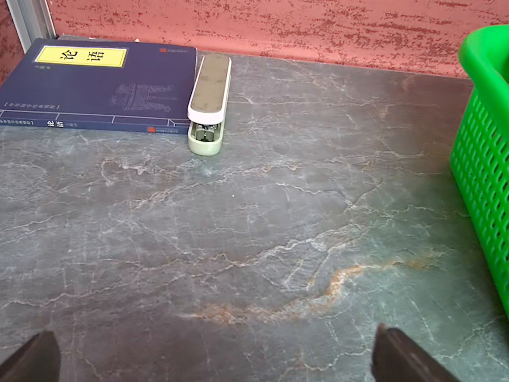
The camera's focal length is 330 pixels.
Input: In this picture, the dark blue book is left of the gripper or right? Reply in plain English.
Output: The answer is left.
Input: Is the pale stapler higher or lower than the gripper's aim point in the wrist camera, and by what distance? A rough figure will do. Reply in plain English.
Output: Just 1 cm up.
